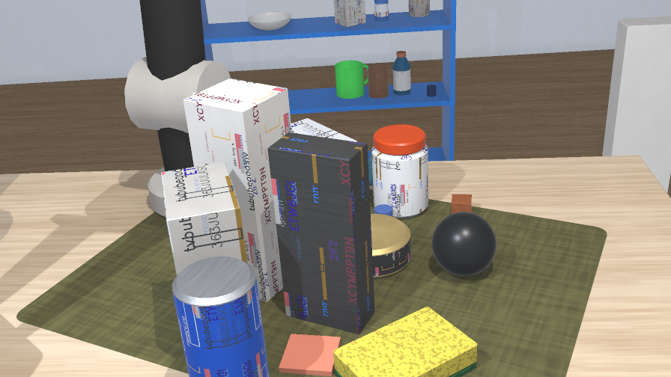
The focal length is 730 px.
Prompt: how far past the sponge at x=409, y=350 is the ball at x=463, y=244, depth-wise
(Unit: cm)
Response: Something like 10.3 cm.

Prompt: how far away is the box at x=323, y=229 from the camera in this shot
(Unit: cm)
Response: About 65.6 cm.

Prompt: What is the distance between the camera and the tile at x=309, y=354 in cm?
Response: Close to 66.5 cm.

